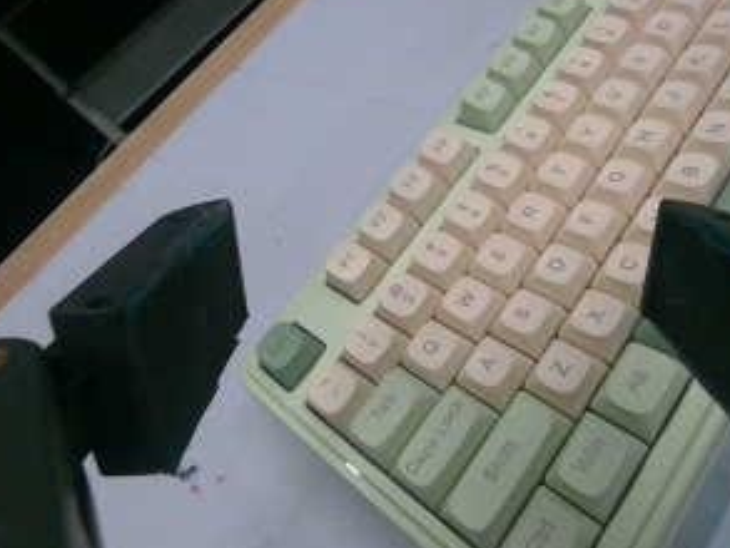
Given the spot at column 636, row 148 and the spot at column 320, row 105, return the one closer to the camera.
The spot at column 636, row 148.

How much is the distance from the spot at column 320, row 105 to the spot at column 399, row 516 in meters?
About 0.248 meters.

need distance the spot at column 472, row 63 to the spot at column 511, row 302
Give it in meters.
About 0.173 meters.

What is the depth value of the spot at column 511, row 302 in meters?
About 0.164 meters.

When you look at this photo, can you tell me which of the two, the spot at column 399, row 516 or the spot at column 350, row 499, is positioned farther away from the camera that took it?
The spot at column 350, row 499.

